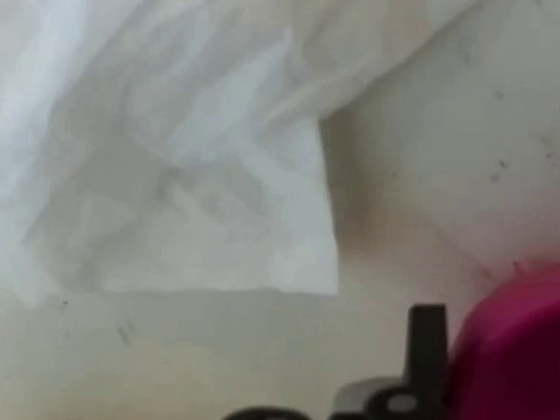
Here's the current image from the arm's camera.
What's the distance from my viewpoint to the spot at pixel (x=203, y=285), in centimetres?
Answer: approximately 18.0 cm
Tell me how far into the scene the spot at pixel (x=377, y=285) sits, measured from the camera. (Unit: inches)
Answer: approximately 7.3 in
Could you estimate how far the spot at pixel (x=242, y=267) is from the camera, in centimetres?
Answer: approximately 17.6 cm
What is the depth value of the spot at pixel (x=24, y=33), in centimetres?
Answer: approximately 14.4 cm
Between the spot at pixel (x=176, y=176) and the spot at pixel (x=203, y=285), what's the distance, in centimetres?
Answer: approximately 2.5 cm
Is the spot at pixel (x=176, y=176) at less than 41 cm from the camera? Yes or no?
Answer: yes
